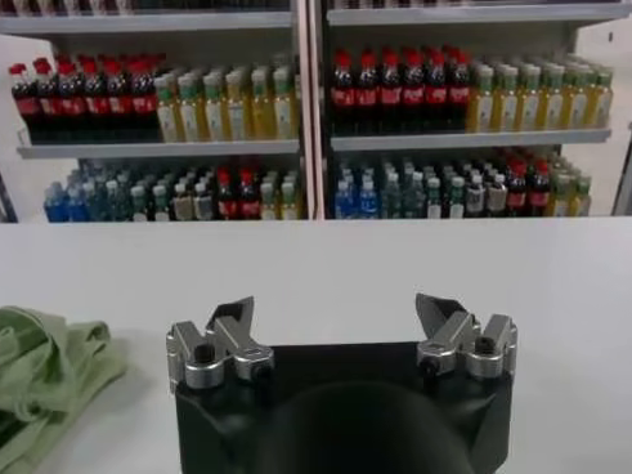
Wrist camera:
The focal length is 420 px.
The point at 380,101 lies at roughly 1295 millimetres from the camera.
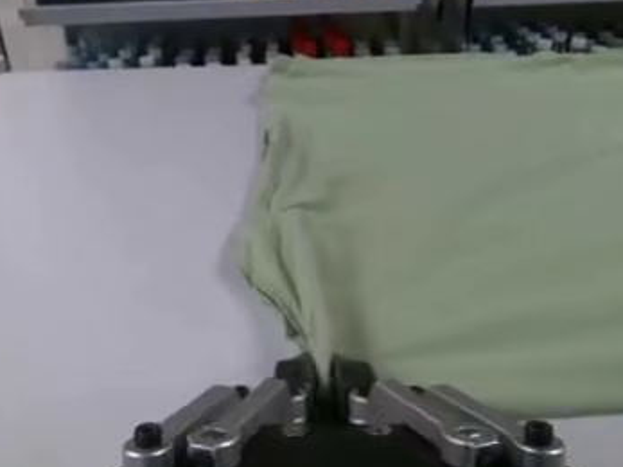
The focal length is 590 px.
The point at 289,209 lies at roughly 313 millimetres from the camera.
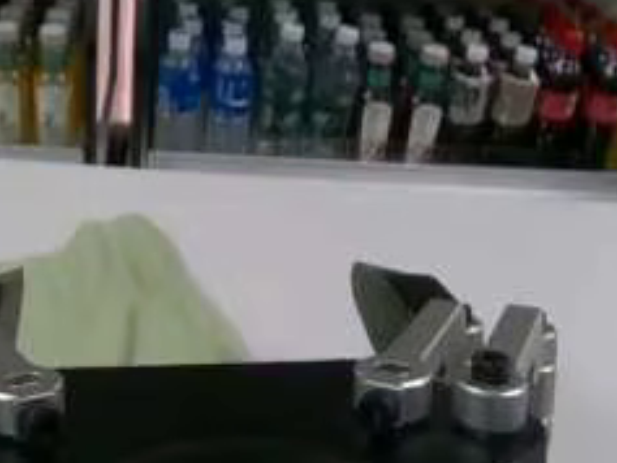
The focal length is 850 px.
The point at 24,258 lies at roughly 325 millimetres from the camera.
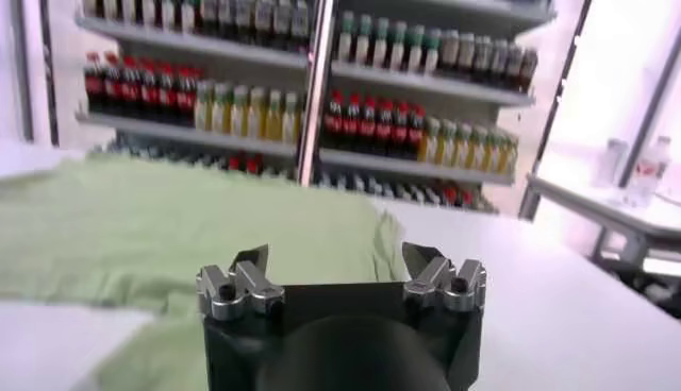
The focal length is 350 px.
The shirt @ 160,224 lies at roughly 431 millimetres from the camera.
